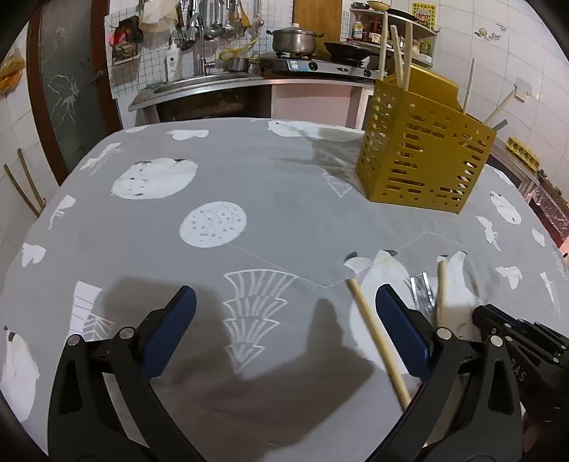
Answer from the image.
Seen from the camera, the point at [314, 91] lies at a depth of 38 inches.
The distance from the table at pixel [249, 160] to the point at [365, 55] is 53 inches.
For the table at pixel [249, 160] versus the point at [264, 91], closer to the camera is the table at pixel [249, 160].
